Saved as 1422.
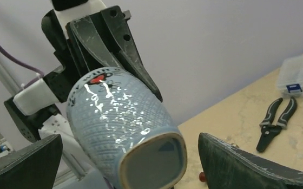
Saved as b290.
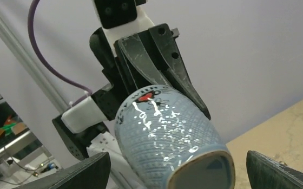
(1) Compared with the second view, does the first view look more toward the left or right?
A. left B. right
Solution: B
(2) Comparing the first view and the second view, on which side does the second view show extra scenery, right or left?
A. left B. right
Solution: A
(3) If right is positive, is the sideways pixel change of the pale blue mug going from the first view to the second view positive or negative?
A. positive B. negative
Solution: A
